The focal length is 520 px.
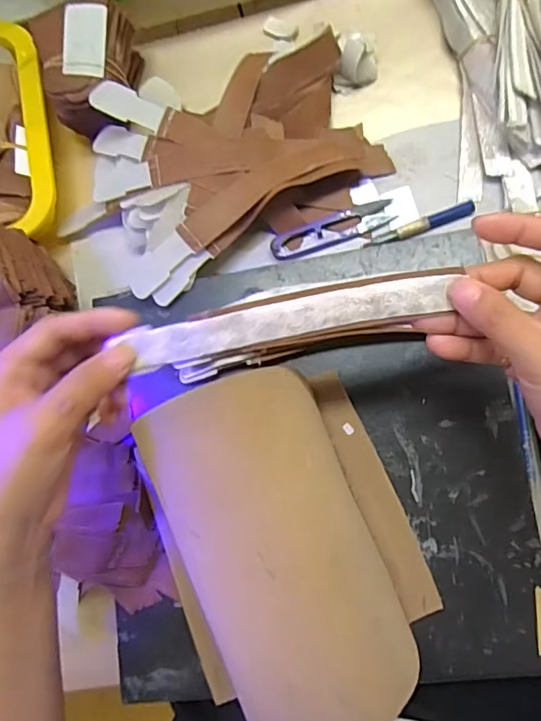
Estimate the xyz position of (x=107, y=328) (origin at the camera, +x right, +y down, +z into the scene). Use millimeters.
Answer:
(-88, -17, 287)

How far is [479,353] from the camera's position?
10.98 inches

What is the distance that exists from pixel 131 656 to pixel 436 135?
1.502 feet

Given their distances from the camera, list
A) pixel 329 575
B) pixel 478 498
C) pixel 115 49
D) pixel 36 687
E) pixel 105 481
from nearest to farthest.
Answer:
pixel 329 575
pixel 36 687
pixel 478 498
pixel 105 481
pixel 115 49

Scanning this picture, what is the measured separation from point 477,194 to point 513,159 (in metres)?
0.035

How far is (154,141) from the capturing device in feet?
1.363

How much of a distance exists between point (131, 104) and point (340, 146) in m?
0.166

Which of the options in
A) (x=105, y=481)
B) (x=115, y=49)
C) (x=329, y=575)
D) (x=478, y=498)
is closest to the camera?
(x=329, y=575)

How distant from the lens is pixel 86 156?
1.539 feet

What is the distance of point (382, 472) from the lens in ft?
1.182

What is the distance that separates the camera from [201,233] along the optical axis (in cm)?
39.6

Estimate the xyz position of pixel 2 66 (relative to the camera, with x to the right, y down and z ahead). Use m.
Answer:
(-0.231, -0.254, 0.461)

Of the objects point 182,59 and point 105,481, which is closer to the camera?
point 105,481

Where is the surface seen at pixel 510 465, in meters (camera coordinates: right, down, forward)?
(0.163, 0.072, 0.349)

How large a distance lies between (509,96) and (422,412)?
23.3 centimetres

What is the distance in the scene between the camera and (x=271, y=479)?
0.843 feet

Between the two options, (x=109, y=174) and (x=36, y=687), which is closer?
(x=36, y=687)

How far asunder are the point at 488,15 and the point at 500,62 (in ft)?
0.183

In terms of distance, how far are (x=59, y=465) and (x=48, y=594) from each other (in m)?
0.082

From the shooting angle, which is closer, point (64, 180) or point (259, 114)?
point (259, 114)

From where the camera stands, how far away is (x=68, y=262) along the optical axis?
459 mm

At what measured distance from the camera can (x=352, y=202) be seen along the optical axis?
1.359 feet

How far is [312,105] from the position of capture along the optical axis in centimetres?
41.1
